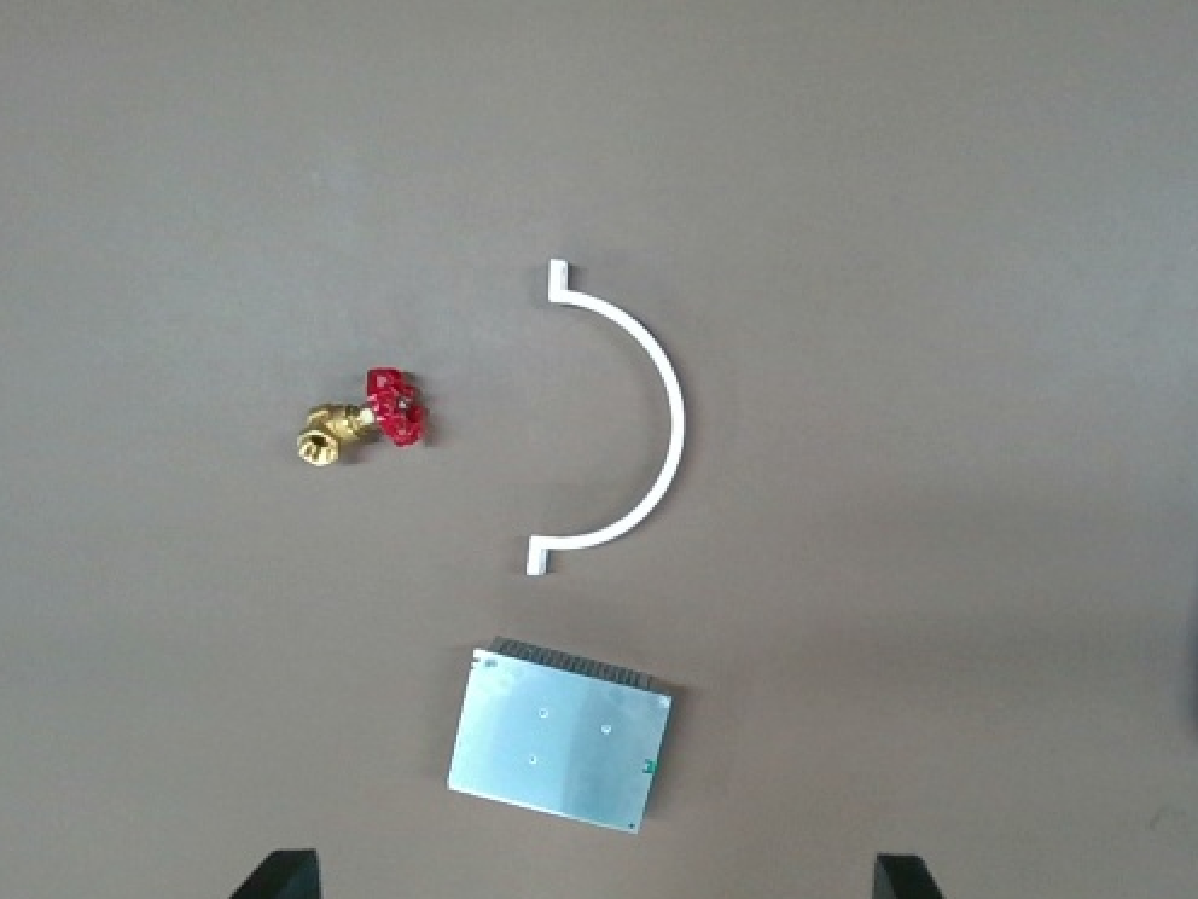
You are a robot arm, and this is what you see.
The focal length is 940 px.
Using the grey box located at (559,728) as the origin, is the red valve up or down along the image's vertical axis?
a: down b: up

b: up

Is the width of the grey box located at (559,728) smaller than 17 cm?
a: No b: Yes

b: Yes

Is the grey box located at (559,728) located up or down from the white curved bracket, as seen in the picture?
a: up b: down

b: down

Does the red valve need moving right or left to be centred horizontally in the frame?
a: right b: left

a: right

